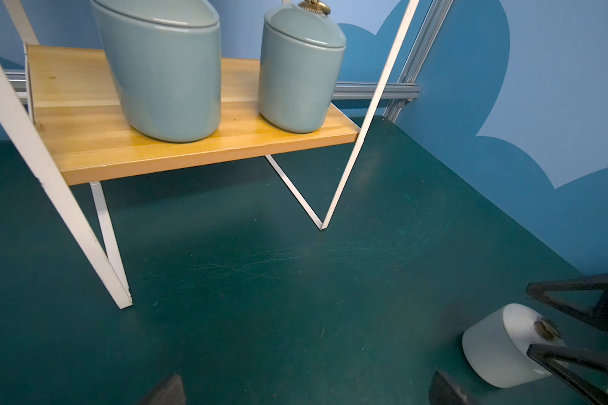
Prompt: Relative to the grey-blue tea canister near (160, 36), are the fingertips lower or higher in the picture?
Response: The fingertips are lower in the picture.

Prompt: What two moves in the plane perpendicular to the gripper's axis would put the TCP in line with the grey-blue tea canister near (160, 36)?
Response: The alignment correction needed for the grey-blue tea canister near (160, 36) in the gripper's frame is 0.086 m to the left and 0.120 m up.

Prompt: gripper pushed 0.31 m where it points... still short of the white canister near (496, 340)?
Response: No

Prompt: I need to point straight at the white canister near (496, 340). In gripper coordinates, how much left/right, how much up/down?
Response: To line the gripper up with the white canister near (496, 340) in its own frame, it should move 0.218 m to the right and 0.139 m down.

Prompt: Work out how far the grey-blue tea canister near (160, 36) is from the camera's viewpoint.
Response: Roughly 0.147 m from the viewpoint.

